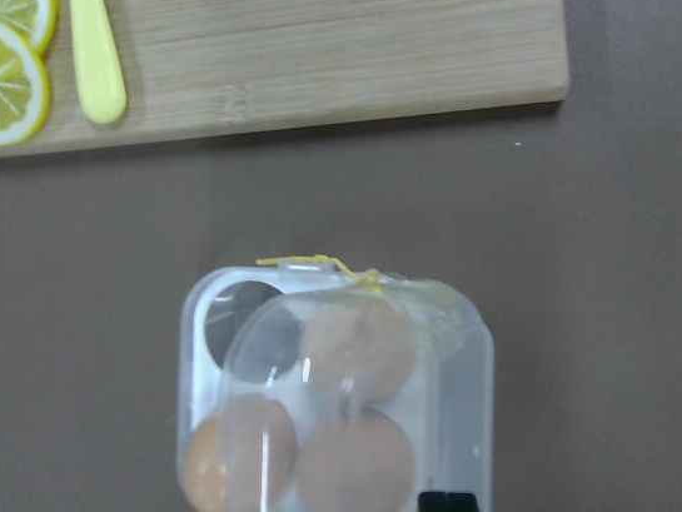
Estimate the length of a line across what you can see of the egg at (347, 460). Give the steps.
Actual size ≈ 4.1 cm
Endpoints: (299, 460), (413, 460)
Apparent size = 413 - 299 = 114 px
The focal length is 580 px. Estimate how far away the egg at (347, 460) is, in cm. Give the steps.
Distance = focal length · actual size / apparent size = 580 · 4.1 / 114 = 20.9 cm
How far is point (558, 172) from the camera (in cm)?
24.8
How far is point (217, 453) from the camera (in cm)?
20.7
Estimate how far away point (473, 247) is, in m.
0.25
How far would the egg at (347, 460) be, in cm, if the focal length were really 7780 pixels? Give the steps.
Distance = focal length · actual size / apparent size = 7780 · 4.1 / 114 = 279.8 cm
